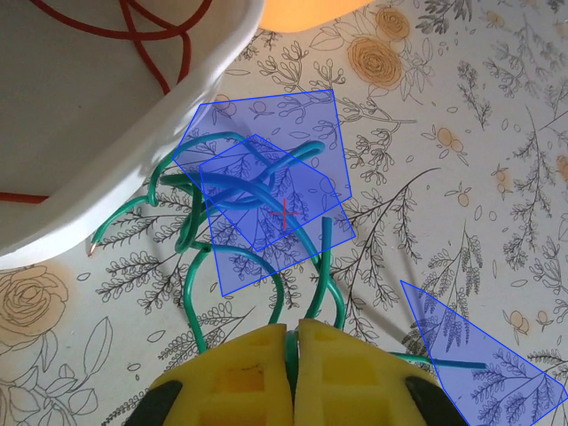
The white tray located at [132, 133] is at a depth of 9 centimeters.
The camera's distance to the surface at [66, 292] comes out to 13 centimeters.
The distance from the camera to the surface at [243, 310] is 15 centimeters.
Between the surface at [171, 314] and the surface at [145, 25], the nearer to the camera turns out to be the surface at [171, 314].
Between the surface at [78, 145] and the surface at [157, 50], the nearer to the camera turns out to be the surface at [78, 145].
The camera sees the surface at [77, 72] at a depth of 15 centimeters.
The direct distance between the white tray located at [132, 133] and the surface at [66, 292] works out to 8 centimeters.
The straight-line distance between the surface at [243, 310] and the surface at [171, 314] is 3 centimeters.
